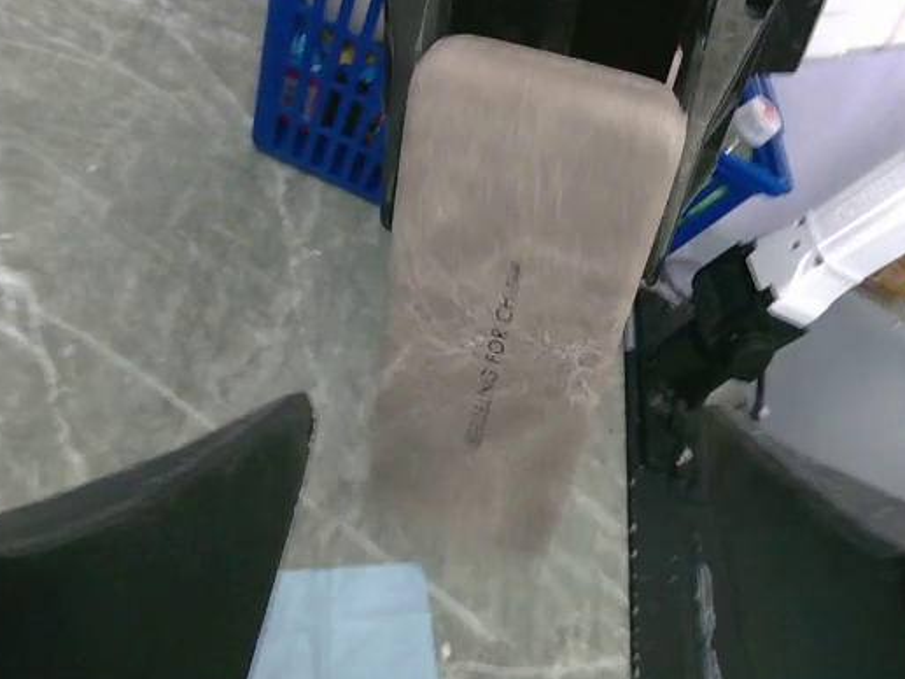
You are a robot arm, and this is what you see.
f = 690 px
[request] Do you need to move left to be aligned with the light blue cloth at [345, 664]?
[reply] Yes.
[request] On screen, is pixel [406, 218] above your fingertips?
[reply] Yes.
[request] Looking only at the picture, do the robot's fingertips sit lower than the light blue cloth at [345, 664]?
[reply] No.
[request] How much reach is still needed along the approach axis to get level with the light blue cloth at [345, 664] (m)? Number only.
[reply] 0.015
